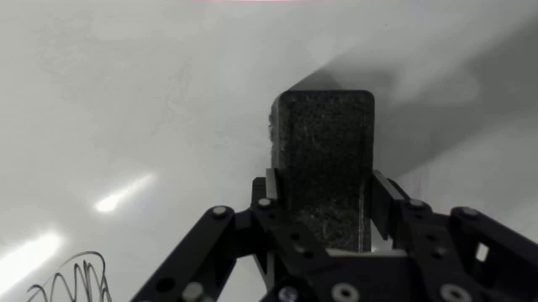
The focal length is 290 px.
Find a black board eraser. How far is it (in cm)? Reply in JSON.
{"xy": [325, 134], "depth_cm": 14.5}
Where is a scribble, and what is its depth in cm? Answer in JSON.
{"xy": [86, 277], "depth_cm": 17.9}
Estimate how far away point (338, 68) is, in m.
0.17
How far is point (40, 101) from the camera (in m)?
0.16
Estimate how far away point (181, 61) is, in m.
0.17
